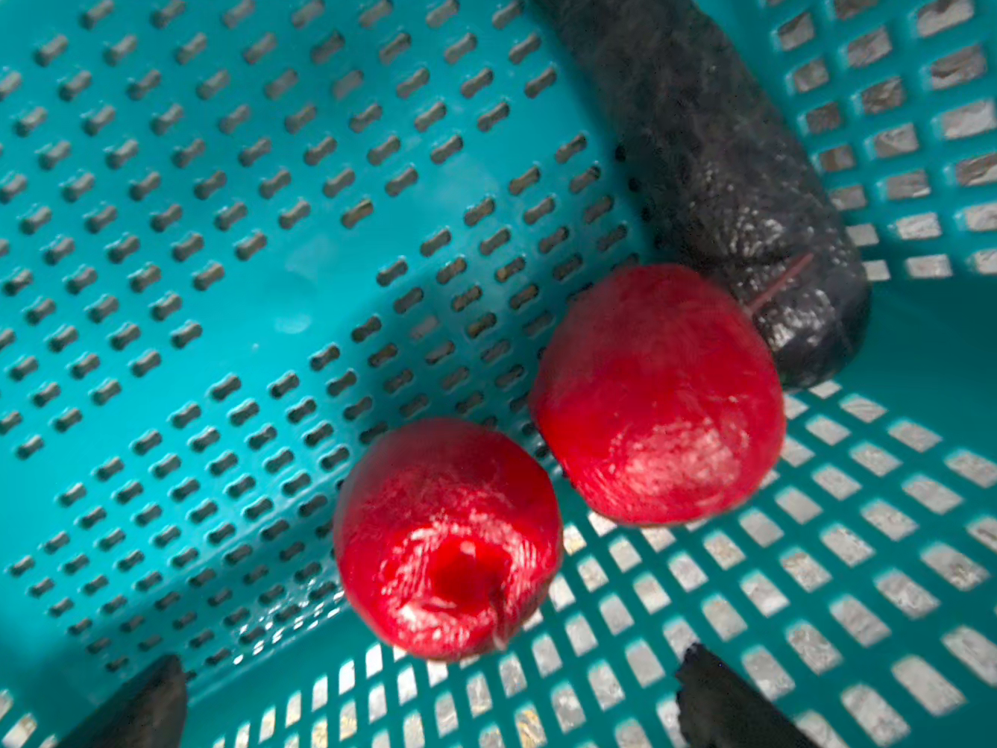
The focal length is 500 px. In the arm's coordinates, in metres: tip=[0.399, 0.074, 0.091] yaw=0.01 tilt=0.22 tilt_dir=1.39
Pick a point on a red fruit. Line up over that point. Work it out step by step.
Red fruit: at (448, 511)
Going straight down, the gripper lands at: (426, 591)
Offset right in the image: about 0.006 m
Offset up in the image: about 0.019 m
Image right, in the arm's axes = (cos(yaw), sin(yaw)) = (cos(0.01), sin(0.01)) = (1.000, 0.010)
Image up, in the arm's axes = (-sin(yaw), cos(yaw)) = (-0.010, 1.000)
Move = offset right * image right + offset up * image up = 0.006 * (1.000, 0.010) + 0.019 * (-0.010, 1.000) = (0.006, 0.019) m
Goal = tip + move = (0.399, 0.074) + (0.006, 0.019) = (0.405, 0.093) m
Distance to move = sqrt(0.006^2 + 0.019^2) = 0.01992 m
Lined up already (within 0.02 m)? 0.01992 < 0.02, so yes
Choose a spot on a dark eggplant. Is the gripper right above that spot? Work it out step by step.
Dark eggplant: at (746, 218)
Going straight down, the gripper lands at: (426, 591)
Offset right in the image: about 0.080 m
Offset up in the image: about 0.081 m
Image right, in the arm's axes = (cos(yaw), sin(yaw)) = (cos(0.01), sin(0.01)) = (1.000, 0.010)
Image up, in the arm's axes = (-sin(yaw), cos(yaw)) = (-0.010, 1.000)
Move = offset right * image right + offset up * image up = 0.080 * (1.000, 0.010) + 0.081 * (-0.010, 1.000) = (0.079, 0.082) m
Goal = tip + move = (0.399, 0.074) + (0.079, 0.082) = (0.478, 0.156) m
Distance to move = sqrt(0.079^2 + 0.082^2) = 0.114 m
Lined up (within 0.02 m)? 0.114 >= 0.02, so no
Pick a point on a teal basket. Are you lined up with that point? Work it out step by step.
Teal basket: at (165, 225)
Going straight down, the gripper lands at: (426, 591)
Offset right in the image: about -0.072 m
Offset up in the image: about 0.082 m
Image right, in the arm's axes = (cos(yaw), sin(yaw)) = (cos(0.01), sin(0.01)) = (1.000, 0.010)
Image up, in the arm's axes = (-sin(yaw), cos(yaw)) = (-0.010, 1.000)
Move = offset right * image right + offset up * image up = -0.072 * (1.000, 0.010) + 0.082 * (-0.010, 1.000) = (-0.073, 0.081) m
Goal = tip + move = (0.399, 0.074) + (-0.073, 0.081) = (0.326, 0.155) m
Distance to move = sqrt((-0.073)^2 + 0.081^2) = 0.109 m
Lined up (within 0.02 m)? 0.109 >= 0.02, so no
